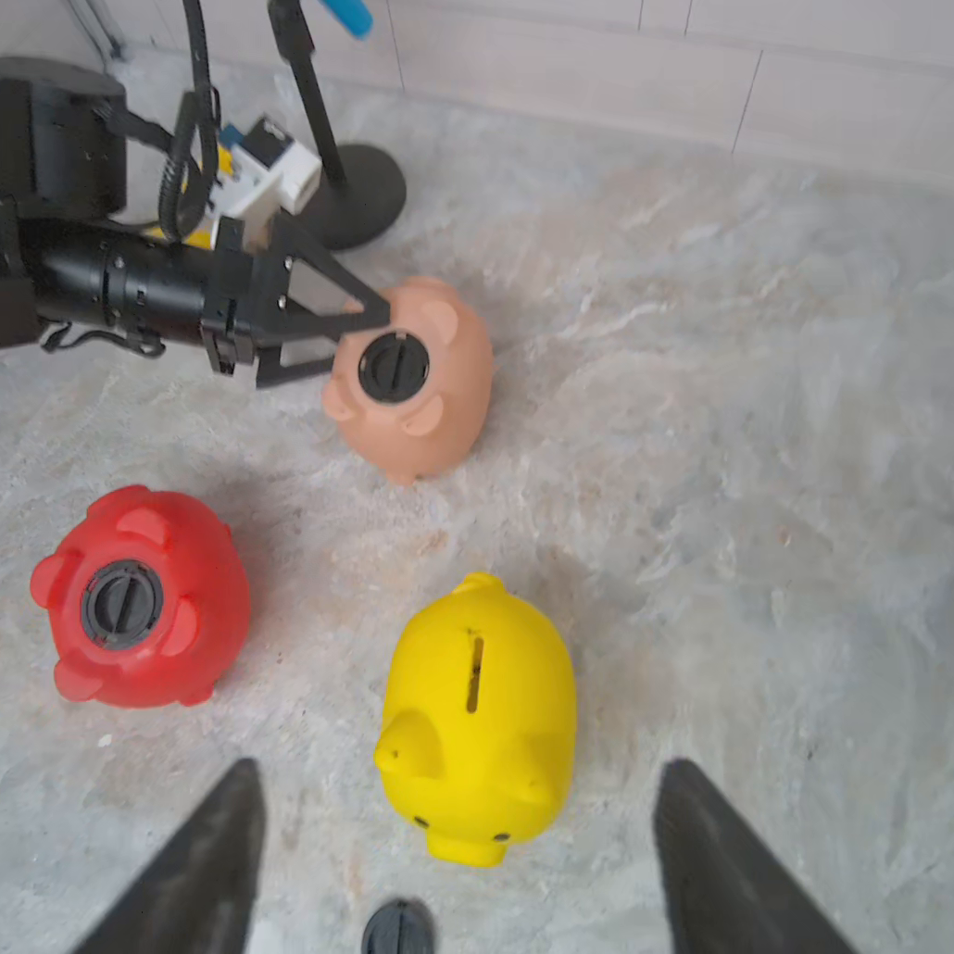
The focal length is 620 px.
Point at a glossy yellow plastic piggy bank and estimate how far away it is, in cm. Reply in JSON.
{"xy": [483, 701], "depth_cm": 28.3}
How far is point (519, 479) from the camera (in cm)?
43.5
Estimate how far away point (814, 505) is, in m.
0.402
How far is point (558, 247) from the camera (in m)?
0.521
